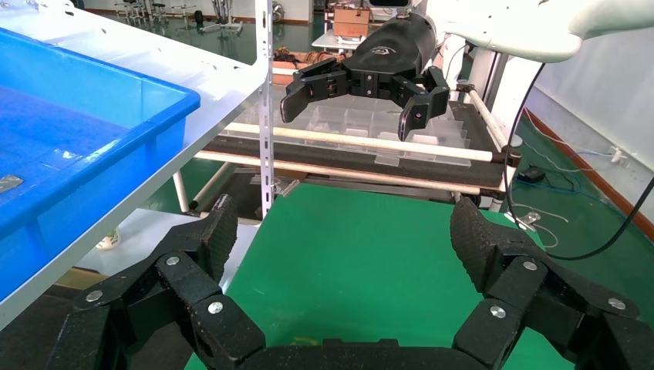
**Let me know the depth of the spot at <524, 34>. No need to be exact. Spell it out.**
fifty-one centimetres

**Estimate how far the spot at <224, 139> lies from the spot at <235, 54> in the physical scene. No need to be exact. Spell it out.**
three hundred ninety-five centimetres

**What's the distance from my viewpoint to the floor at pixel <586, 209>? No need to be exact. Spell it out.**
two hundred forty-two centimetres

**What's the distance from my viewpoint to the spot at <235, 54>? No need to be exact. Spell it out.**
four hundred fifty-five centimetres

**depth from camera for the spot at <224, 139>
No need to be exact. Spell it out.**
one hundred nine centimetres

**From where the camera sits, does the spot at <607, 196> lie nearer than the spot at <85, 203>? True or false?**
false

